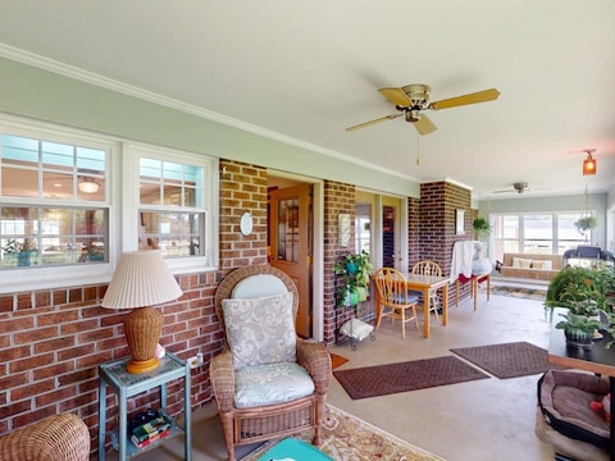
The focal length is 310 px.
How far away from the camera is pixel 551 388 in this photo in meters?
2.52

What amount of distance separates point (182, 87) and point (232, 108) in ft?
1.35

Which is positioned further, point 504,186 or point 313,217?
point 504,186

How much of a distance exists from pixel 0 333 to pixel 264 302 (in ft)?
4.99

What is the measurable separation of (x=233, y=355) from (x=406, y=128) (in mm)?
2397

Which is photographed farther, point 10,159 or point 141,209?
point 141,209

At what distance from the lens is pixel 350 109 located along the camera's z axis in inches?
94.0

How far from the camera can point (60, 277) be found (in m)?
1.87

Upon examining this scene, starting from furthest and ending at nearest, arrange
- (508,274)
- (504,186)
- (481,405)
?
(508,274) > (504,186) > (481,405)

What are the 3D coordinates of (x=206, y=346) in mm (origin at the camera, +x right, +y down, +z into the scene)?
(-835, 956, 2559)

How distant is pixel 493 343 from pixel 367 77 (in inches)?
147

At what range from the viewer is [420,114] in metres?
2.17

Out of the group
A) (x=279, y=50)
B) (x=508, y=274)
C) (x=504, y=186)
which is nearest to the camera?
(x=279, y=50)

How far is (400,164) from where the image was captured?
4.40 m

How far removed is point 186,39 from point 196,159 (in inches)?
44.8

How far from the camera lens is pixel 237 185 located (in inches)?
109

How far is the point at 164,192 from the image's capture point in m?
2.41

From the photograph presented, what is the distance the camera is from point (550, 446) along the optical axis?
2126 mm

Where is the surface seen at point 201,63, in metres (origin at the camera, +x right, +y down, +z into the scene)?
(-0.60, -0.94, 1.75)

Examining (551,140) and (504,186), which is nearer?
(551,140)

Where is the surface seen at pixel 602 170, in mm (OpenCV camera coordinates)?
(4518, -914, 4869)

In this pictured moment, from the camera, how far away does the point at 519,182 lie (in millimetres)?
5835

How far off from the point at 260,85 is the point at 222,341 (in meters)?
2.04
